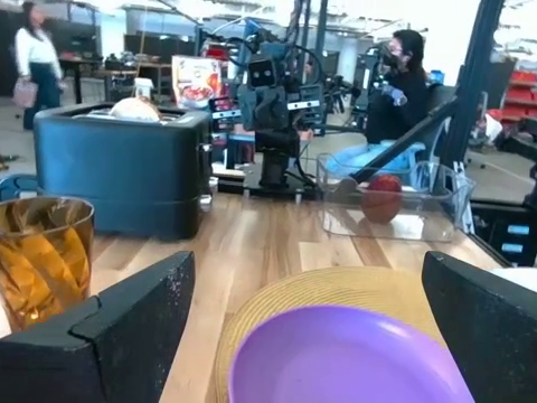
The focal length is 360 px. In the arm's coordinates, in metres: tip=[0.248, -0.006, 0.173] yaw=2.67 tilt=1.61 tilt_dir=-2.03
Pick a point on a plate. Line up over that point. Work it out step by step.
Plate: at (351, 353)
Spot straight below the gripper: below the image
Offset right in the image ~ 0.072 m
Offset up in the image ~ 0.186 m
Image right, in the arm's axes = (cos(yaw), sin(yaw)) = (cos(2.67), sin(2.67)) = (-0.891, 0.454)
Image up, in the arm's axes = (-sin(yaw), cos(yaw)) = (-0.454, -0.891)
Move = offset right * image right + offset up * image up = 0.072 * (-0.891, 0.454) + 0.186 * (-0.454, -0.891) = (-0.149, -0.133) m
Goal = tip + move = (0.248, -0.006) + (-0.149, -0.133) = (0.099, -0.139) m
Length of the move = sqrt((-0.149)**2 + (-0.133)**2) = 0.200 m
Lined up to begin with (within 0.02 m)? 0.200 >= 0.02, so no
